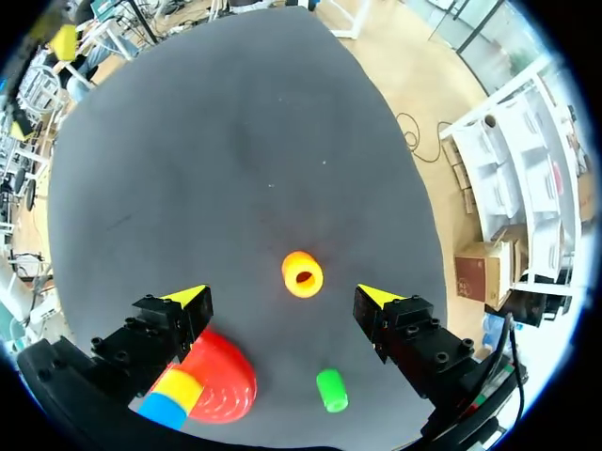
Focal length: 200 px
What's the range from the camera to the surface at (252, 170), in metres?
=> 0.191 metres
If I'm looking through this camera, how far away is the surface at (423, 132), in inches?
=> 40.6 inches
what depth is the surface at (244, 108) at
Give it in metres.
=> 0.197 metres
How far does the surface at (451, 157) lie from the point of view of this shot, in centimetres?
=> 100.4 centimetres
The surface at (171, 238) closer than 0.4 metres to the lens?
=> yes
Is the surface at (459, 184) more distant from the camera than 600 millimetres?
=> yes
